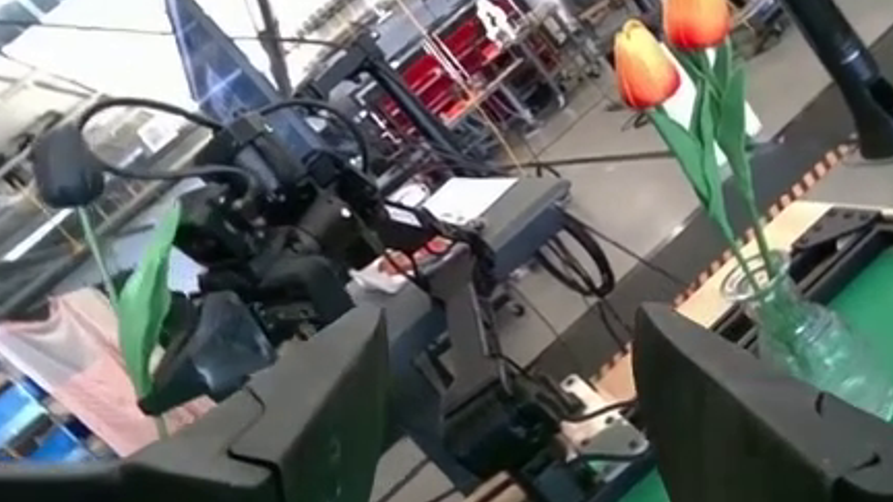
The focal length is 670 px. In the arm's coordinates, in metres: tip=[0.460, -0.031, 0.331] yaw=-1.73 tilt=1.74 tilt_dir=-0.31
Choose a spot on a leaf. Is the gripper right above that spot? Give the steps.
Leaf: at (143, 298)
Going straight down, the gripper lands: below the picture
Gap right in the picture ≈ -0.172 m
Gap up in the picture ≈ 0.245 m
Picture right, in the arm's axes = (cos(yaw), sin(yaw)) = (cos(-1.73), sin(-1.73)) = (-0.159, -0.987)
Picture up, in the arm's axes = (-sin(yaw), cos(yaw)) = (0.987, -0.159)
Move = gap right × picture right + gap up × picture up = -0.172 × (-0.159, -0.987) + 0.245 × (0.987, -0.159) = (0.269, 0.131) m
Target = tip + move = (0.460, -0.031) + (0.269, 0.131) = (0.729, 0.100) m
Length of the move = √(0.269² + 0.131²) = 0.299 m
Lined up (within 0.02 m)? 0.299 ≥ 0.02, so no
